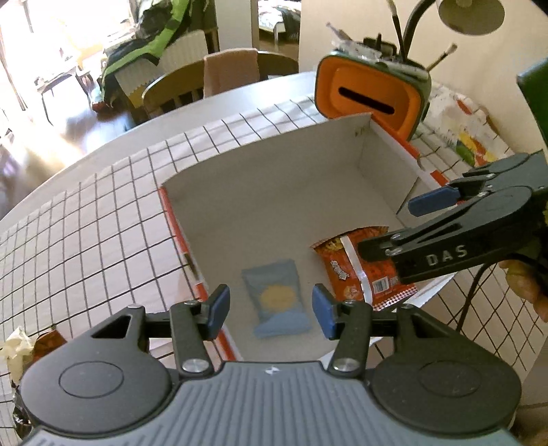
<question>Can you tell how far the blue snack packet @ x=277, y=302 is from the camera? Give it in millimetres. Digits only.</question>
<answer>271</answer>
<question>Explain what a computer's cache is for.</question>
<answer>A cache keeps frequently used data close at hand so it can be reached faster.</answer>
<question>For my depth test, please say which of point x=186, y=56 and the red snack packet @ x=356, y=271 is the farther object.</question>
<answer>point x=186, y=56</answer>
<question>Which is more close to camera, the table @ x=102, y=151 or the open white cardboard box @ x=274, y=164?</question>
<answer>open white cardboard box</answer>
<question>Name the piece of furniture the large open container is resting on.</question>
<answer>Table</answer>
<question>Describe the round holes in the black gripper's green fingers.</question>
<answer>The gripper's fingers are black, not green.</answer>
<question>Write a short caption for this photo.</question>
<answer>Robot gripper over an open box of packets</answer>
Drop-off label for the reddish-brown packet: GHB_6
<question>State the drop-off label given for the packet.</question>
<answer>GHB_6</answer>
